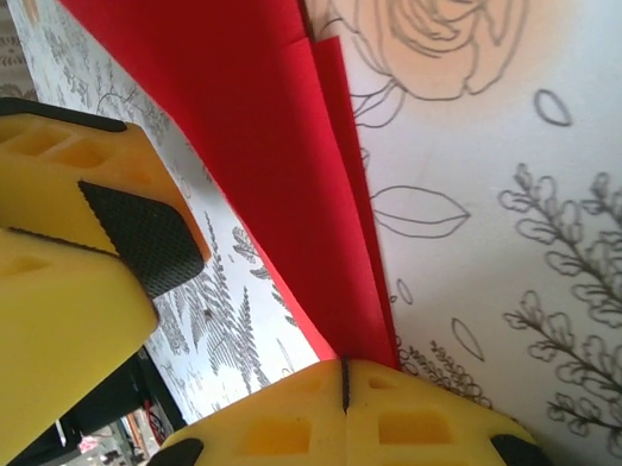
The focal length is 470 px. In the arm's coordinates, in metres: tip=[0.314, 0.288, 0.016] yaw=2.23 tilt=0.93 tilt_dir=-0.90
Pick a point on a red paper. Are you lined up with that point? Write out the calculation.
Red paper: at (189, 2)
Spot straight below the gripper: (368, 368)
Error right in the image ≈ -0.039 m
Error up in the image ≈ 0.069 m
Image right, in the arm's axes = (cos(yaw), sin(yaw)) = (cos(2.23), sin(2.23)) = (-0.612, 0.790)
Image up, in the arm's axes = (-sin(yaw), cos(yaw)) = (-0.790, -0.612)
Move = error right · image right + error up · image up = -0.039 · (-0.612, 0.790) + 0.069 · (-0.790, -0.612) = (-0.031, -0.073) m
Target = tip + move = (0.314, 0.288) + (-0.031, -0.073) = (0.283, 0.215) m
Distance to move = √((-0.031)² + (-0.073)²) = 0.079 m
Lined up (within 0.02 m)? 0.079 ≥ 0.02, so no
